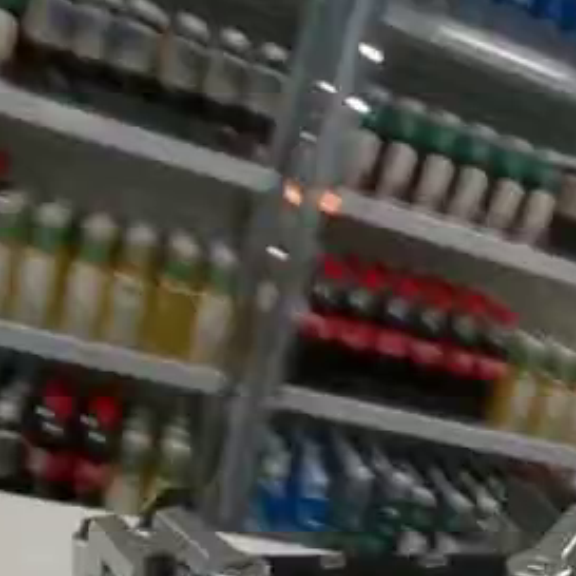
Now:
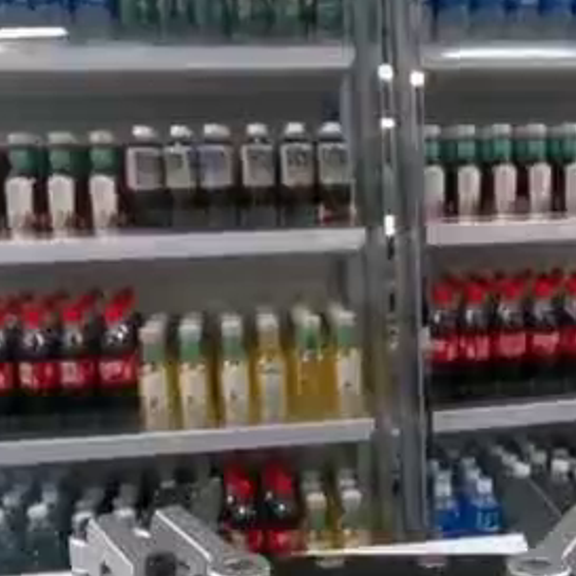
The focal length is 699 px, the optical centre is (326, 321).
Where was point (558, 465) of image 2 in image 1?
[398, 478]
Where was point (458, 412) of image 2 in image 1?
[315, 394]
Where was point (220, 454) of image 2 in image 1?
[51, 363]
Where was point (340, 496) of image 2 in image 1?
[167, 445]
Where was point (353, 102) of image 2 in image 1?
[308, 34]
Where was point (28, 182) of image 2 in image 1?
out of view
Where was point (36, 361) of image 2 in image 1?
out of view
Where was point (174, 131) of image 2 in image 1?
out of view
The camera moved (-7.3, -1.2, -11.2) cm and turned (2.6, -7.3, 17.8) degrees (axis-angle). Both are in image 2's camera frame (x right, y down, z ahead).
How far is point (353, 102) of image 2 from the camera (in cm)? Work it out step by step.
Match in image 1: (308, 34)
Lens distortion: small
With the camera's turn undone = (308, 34) rotated by (-2.6, 7.3, -17.8) degrees = (315, 76)
Disparity in x = 315 − 353 = -38 px
Pixels from centre = 315 − 326 = -11 px
Depth = (focal length × move right − pixels from centre × move ahead) / disparity = (699 × (-7.3) − (-11) × (-11.2)) / (-38) = (-5102.7 − 123.2) / (-38) = -5225.9 / (-38) = 137.5 cm
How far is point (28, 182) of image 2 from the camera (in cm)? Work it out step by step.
Match in image 1: out of view, so can't triangulate
Depth by eye ≈ 125.8 cm
